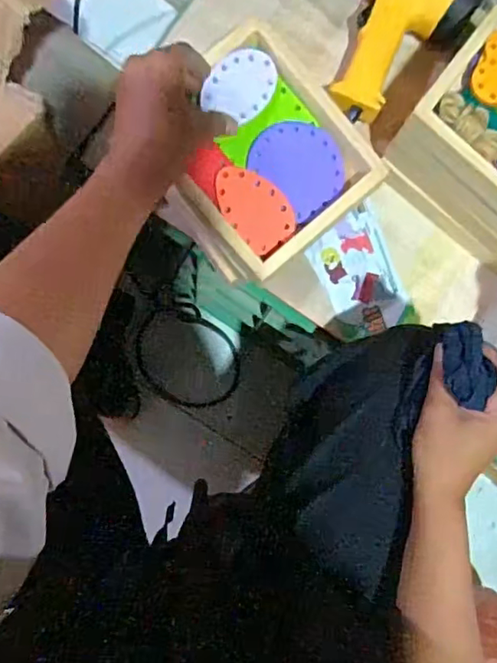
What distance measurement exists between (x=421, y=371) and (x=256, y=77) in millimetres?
306

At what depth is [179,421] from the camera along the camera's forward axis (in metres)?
0.895

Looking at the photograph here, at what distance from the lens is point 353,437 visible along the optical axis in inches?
19.06

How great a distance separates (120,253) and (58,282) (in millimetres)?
52

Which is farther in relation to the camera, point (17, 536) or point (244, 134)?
point (244, 134)

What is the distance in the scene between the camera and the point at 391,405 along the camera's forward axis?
1.536 feet

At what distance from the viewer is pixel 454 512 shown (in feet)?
1.323

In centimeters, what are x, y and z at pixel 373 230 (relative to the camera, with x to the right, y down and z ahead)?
(13.9, -10.6, 63.0)

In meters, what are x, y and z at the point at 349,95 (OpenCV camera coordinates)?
(0.105, -0.235, 0.608)

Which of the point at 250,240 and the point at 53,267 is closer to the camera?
the point at 53,267

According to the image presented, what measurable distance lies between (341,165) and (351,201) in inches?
1.67

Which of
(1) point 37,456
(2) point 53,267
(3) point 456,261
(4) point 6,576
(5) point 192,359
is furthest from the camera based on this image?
(5) point 192,359

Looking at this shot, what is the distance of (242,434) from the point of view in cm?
90.9

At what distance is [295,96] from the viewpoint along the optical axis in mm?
553

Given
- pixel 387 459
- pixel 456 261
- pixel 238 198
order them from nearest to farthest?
pixel 387 459
pixel 238 198
pixel 456 261

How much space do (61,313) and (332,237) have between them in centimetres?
34.3

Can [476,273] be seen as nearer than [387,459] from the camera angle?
No

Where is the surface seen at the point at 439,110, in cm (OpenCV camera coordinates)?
(17.3, -19.3, 52.8)

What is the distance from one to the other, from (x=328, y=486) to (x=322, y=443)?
0.129ft

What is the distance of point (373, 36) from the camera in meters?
0.613

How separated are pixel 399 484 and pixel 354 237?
288 mm

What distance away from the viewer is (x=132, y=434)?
87.1 centimetres

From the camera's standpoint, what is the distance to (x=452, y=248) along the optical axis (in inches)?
24.66
